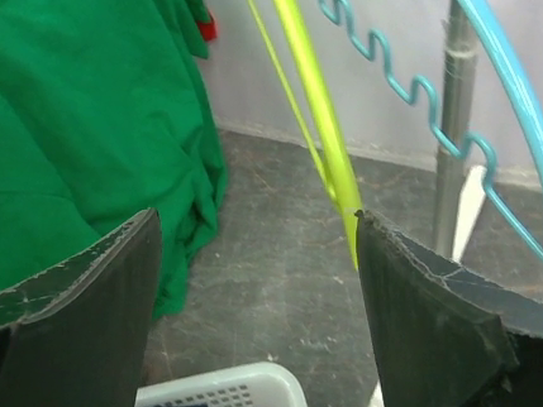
0.2 meters — is the green t-shirt at <61, 116> closer than that to the camera?
Answer: no
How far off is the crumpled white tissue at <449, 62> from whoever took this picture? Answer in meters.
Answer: not visible
